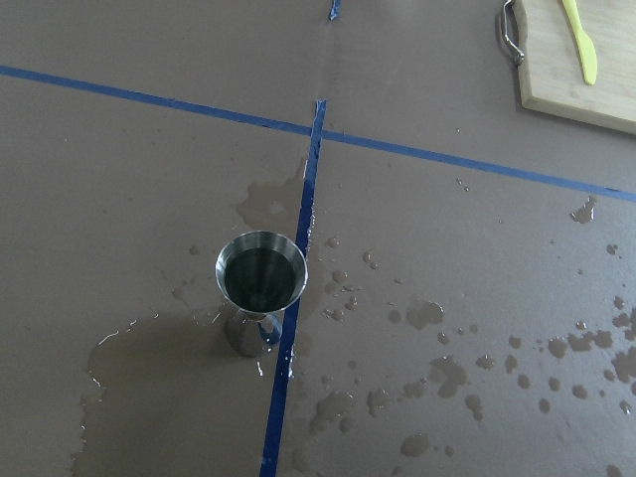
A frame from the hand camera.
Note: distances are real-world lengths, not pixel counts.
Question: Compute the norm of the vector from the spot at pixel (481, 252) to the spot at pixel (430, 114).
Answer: 15.3cm

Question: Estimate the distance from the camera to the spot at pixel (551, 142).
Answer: 47.7cm

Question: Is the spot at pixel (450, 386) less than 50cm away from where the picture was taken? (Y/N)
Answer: Y

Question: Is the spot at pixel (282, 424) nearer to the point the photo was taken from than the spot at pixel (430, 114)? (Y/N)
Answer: Y

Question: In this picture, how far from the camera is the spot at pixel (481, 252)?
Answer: 40.5cm

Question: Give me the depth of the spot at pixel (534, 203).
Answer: 43.9cm

